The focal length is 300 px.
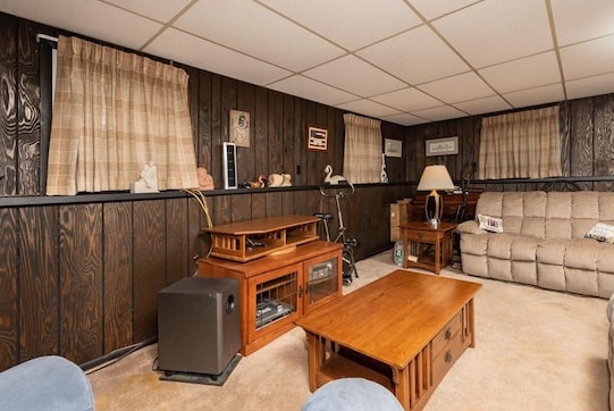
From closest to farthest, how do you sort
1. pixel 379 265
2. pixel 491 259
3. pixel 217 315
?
pixel 217 315, pixel 491 259, pixel 379 265

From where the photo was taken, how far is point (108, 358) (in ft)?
6.54

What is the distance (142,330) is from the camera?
2.19m

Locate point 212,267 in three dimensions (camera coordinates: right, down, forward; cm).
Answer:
(-70, 46, 221)

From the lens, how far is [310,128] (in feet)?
12.0

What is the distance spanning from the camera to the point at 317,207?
3.76 m

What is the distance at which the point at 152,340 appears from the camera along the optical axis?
2230mm

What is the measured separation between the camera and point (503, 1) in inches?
67.5

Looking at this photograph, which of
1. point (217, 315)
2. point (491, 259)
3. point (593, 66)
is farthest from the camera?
point (491, 259)

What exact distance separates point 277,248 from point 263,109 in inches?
59.8

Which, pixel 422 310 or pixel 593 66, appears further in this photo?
pixel 593 66

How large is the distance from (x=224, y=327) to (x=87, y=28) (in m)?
2.04

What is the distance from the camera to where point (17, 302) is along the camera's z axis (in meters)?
1.70

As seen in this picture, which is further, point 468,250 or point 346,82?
point 468,250

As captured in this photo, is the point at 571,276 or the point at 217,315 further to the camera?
the point at 571,276

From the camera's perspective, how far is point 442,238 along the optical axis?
12.4 ft

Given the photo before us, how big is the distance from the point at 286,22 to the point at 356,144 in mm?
2491

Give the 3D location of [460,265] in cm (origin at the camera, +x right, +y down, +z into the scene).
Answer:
(211, 82, 407)

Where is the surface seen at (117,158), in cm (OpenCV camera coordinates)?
(-132, -33, 209)

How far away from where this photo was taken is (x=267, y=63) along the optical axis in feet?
8.23

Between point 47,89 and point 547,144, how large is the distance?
5122 mm

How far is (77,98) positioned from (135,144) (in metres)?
0.41

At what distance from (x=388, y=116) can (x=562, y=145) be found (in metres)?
2.24
